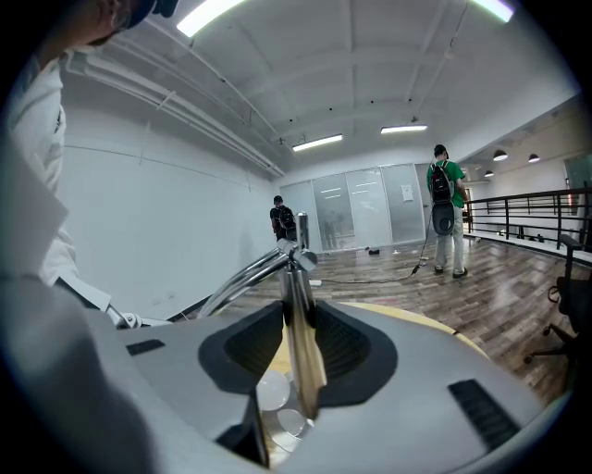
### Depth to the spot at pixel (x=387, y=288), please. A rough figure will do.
Around 159 centimetres.

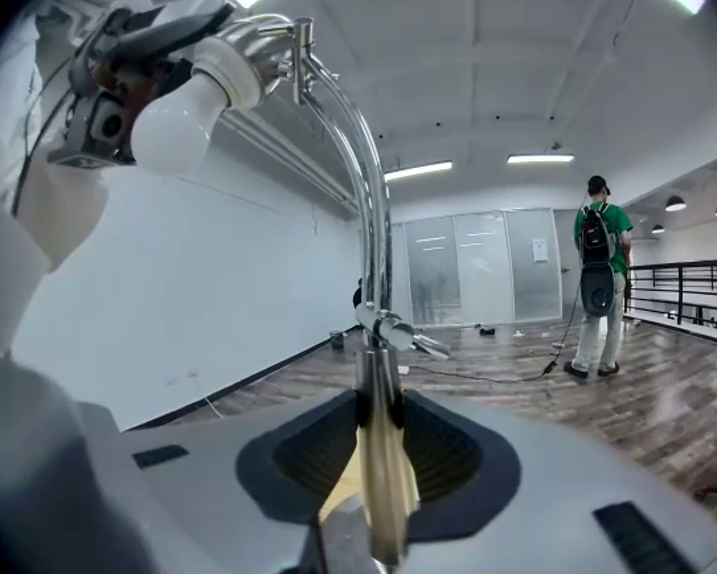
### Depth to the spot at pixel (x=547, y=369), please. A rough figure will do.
Around 141 centimetres.

